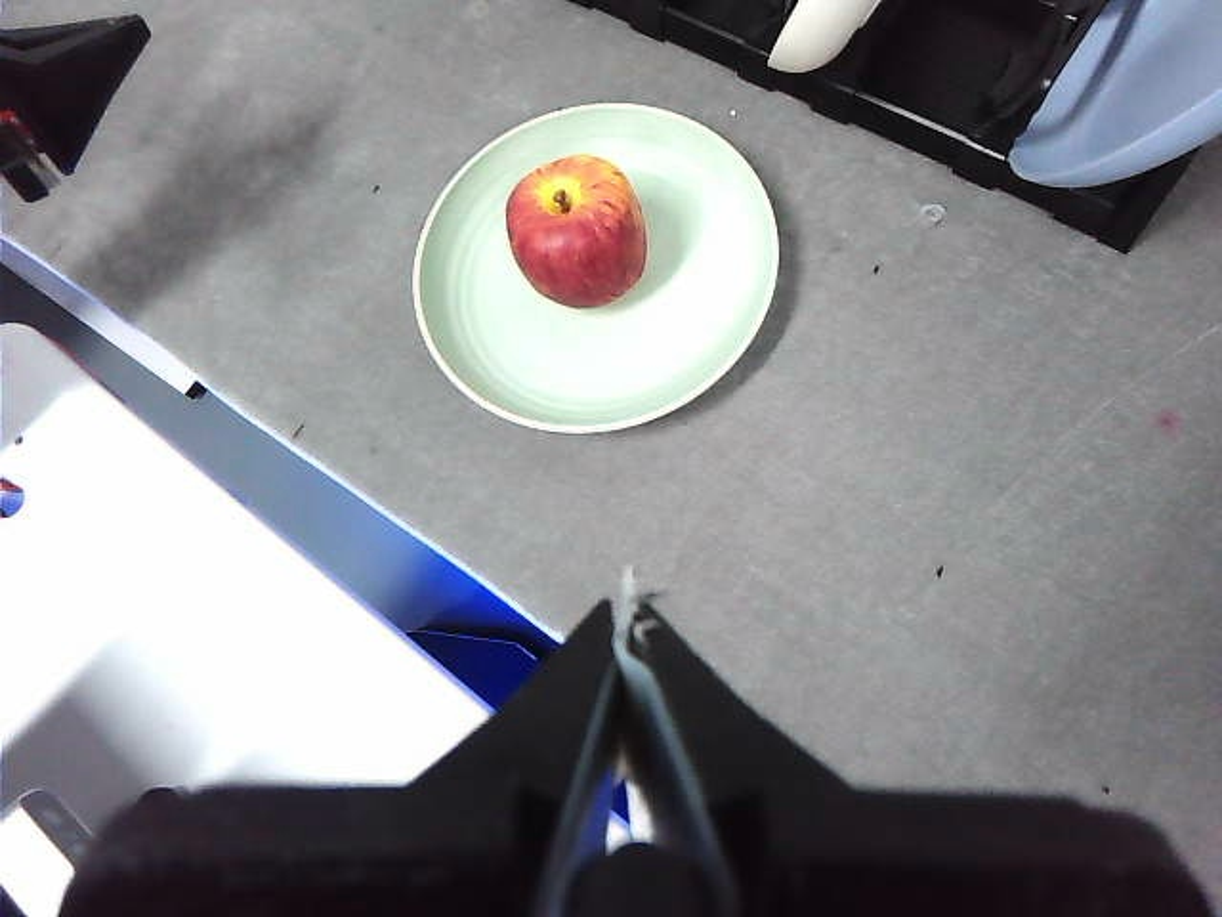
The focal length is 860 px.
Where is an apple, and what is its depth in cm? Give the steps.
Location: (577, 232)
Endpoints: (553, 160), (602, 305)
Apparent size = sqrt((602 - 553)^2 + (305 - 160)^2) = 153 px
Real size ≈ 7.6 cm
Distance = focal length * real size / apparent size = 860 * 7.6 / 153 = 42.7 cm
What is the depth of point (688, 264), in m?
0.474
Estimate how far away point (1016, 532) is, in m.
0.412
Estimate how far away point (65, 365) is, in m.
0.511
